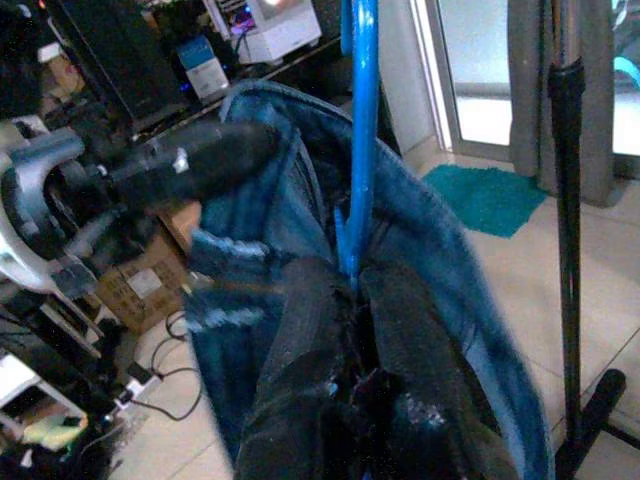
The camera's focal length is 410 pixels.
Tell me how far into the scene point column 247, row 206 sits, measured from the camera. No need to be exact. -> 18 cm
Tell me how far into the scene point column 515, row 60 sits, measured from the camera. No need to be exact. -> 108 cm
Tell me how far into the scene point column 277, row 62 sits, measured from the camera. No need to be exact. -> 127 cm
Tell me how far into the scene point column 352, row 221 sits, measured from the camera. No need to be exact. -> 9 cm
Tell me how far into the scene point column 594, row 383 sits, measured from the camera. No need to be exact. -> 86 cm
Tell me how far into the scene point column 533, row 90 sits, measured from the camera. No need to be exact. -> 109 cm
